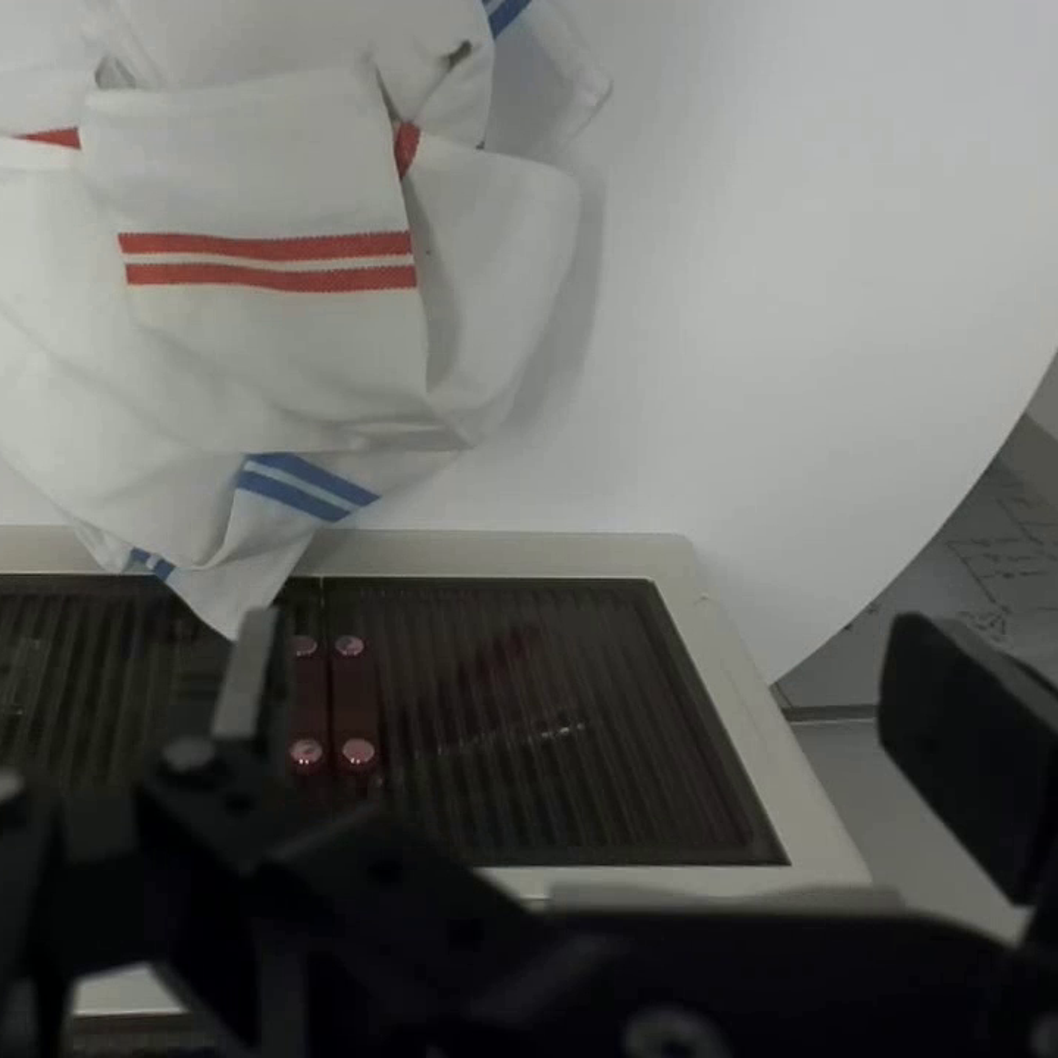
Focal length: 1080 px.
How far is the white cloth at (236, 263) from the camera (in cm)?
52.4
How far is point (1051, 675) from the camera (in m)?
1.041
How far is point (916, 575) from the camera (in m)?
1.135
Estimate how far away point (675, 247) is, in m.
0.572
